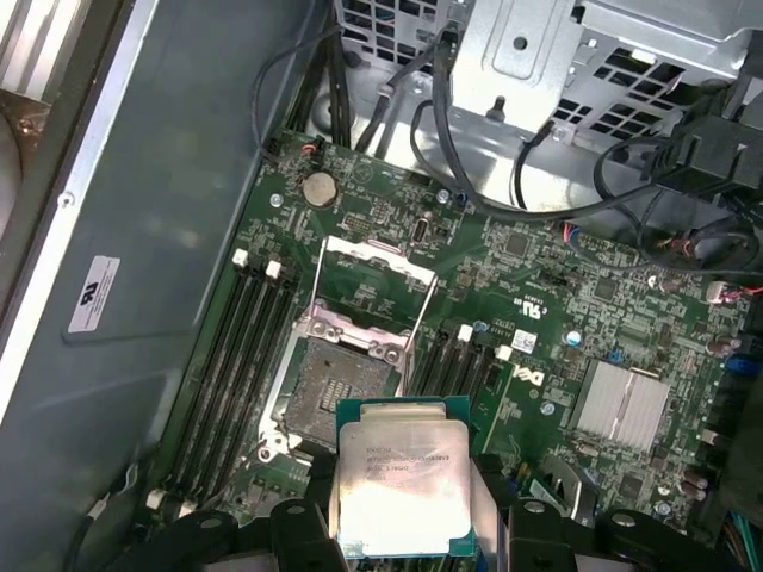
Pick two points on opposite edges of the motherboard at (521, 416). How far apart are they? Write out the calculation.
Real size ≈ 30.5 cm
Endpoints: (209, 309), (701, 479)
Size in pixels = √((701 − 209)² + (479 − 309)²) = 521 px
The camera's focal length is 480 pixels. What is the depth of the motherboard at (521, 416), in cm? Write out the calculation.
Depth = focal length × real size / size in pixels = 480 × 30.5 / 521 = 28.1 cm
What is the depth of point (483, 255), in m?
0.284
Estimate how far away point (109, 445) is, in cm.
23.3
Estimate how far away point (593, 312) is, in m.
0.281
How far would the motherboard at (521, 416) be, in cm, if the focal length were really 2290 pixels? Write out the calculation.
Depth = focal length × real size / size in pixels = 2290 × 30.5 / 521 = 134.1 cm
